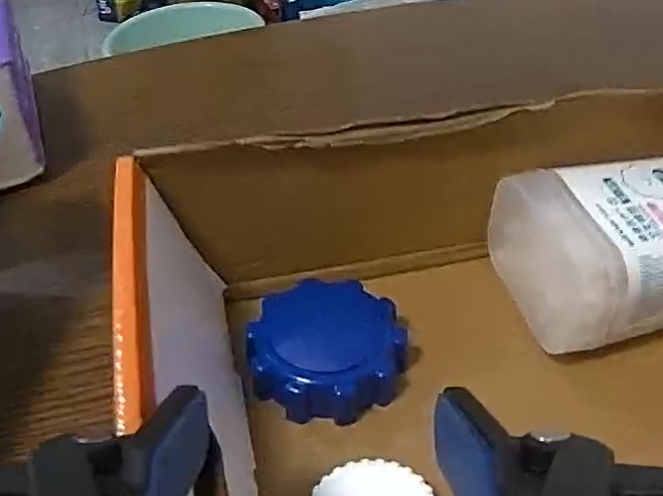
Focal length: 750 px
To crop this photo so the blue cap seen at [328, 350] stays in but the white bottle seen at [600, 251] is cut off, which side should I trim from, left or right? Answer: right
If the picture were gradually cropped from its right side, which of the white bottle seen at [600, 251] or the blue cap seen at [328, 350] would survive longer? Answer: the blue cap
